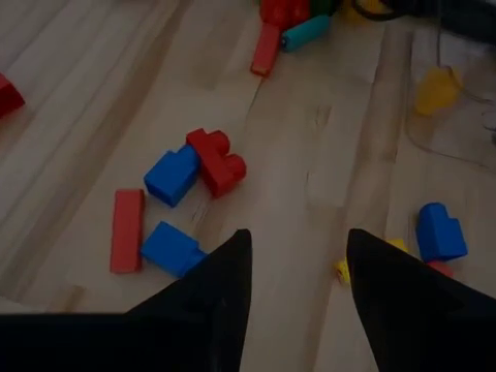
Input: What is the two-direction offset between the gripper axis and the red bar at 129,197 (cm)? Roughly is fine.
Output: Left: 14 centimetres, down: 6 centimetres
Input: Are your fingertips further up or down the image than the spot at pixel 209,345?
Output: Up
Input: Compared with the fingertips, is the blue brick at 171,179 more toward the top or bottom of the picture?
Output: Top
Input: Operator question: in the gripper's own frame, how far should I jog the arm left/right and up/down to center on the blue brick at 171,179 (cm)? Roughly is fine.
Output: Left: 10 centimetres, down: 4 centimetres
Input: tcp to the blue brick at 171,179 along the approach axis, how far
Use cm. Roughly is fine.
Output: 19 centimetres
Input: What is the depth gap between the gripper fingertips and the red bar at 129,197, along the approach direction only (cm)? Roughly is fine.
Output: 19 centimetres
